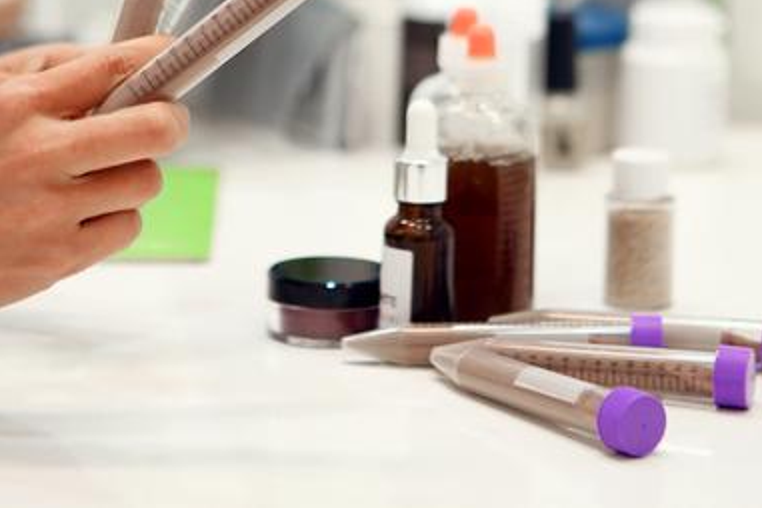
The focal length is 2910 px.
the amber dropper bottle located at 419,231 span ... 8 cm
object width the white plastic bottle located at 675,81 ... 5 cm
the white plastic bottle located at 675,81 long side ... 8 cm
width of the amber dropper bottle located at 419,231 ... 3 cm
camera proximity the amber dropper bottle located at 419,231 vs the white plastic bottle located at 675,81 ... the amber dropper bottle
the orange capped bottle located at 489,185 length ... 11 cm
